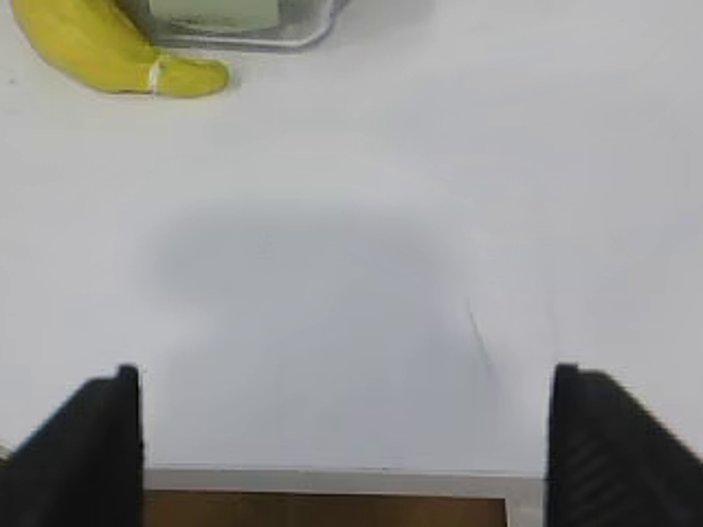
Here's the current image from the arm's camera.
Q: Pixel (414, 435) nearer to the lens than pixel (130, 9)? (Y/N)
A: Y.
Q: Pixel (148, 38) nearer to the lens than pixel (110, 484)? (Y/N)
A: N.
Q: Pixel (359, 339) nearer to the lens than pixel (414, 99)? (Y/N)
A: Y.
